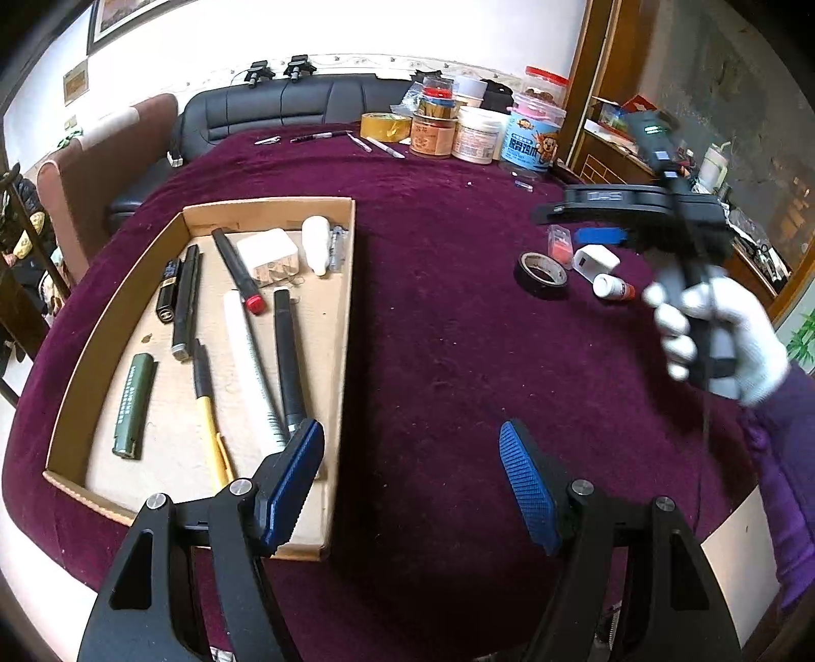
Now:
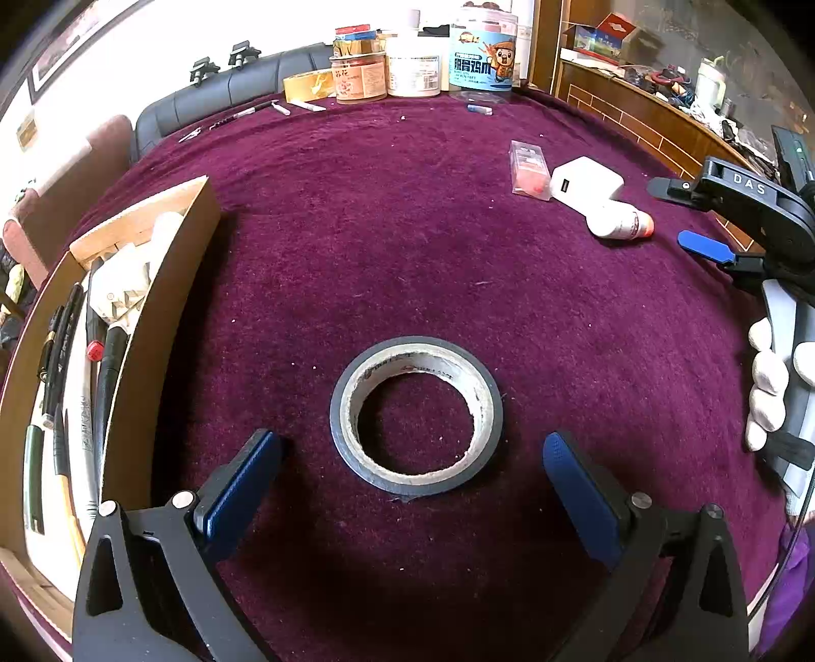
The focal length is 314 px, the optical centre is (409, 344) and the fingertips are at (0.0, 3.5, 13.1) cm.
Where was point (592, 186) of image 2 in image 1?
[599, 263]
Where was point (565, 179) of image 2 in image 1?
[582, 258]
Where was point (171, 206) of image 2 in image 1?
[321, 211]
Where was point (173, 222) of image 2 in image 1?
[323, 226]
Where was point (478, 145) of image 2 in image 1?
[526, 221]
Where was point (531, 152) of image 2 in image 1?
[563, 233]
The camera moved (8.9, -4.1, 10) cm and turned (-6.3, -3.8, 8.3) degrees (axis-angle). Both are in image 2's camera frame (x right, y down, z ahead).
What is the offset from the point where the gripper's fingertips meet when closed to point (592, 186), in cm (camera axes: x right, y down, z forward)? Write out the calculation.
Same point in image 1: (599, 263)
Lens distortion: too large to triangulate
Depth ~ 17.5 cm
Right of the camera ~ 13.1 cm
Down from the camera ~ -11.3 cm
Offset = (right, down, depth) - fingertips = (13.1, -11.3, 17.5) - (0.0, 3.5, 13.1) = (13.1, -14.8, 4.4) cm
Would closing now pinch that exact spot? no
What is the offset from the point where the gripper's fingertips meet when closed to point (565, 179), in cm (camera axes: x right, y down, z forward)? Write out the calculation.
Same point in image 1: (582, 258)
Lens distortion: too large to triangulate
Depth ~ 18.9 cm
Right of the camera ~ 11.6 cm
Down from the camera ~ -12.3 cm
Offset = (right, down, depth) - fingertips = (11.6, -12.3, 18.9) - (0.0, 3.5, 13.1) = (11.6, -15.8, 5.8) cm
Would closing now pinch that exact spot? no
